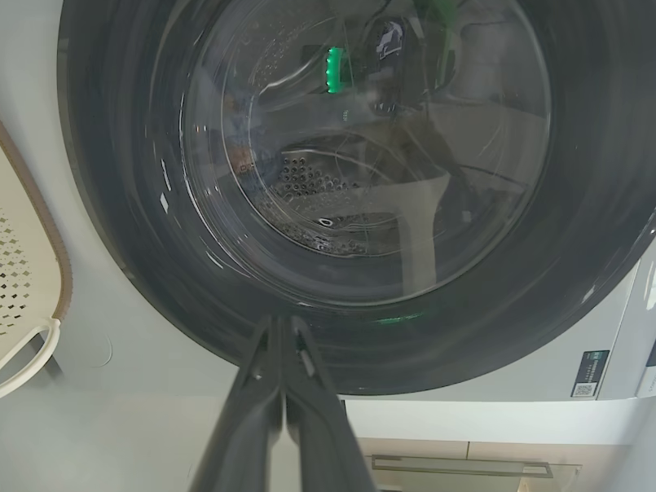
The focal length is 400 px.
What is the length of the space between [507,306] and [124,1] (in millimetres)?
388

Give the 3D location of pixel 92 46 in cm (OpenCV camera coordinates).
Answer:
(-17.2, -14.8, 28.1)

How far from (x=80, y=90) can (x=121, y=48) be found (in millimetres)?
46

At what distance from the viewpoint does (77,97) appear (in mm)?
294

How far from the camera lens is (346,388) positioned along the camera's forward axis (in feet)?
1.288

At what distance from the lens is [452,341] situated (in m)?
0.376

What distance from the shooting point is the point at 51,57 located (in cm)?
31.8

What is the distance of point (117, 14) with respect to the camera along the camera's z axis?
276 millimetres

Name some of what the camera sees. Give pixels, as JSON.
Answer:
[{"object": "door", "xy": [608, 213]}]

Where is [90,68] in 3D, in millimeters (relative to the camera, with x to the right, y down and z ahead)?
(-178, -135, 288)

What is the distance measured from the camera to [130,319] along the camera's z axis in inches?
17.63

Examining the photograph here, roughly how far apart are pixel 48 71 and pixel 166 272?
20.3 cm

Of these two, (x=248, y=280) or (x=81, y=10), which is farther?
(x=248, y=280)

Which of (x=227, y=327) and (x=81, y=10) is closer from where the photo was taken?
(x=81, y=10)

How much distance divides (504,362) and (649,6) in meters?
0.282

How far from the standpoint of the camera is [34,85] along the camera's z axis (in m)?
0.328

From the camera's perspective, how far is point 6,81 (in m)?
0.325
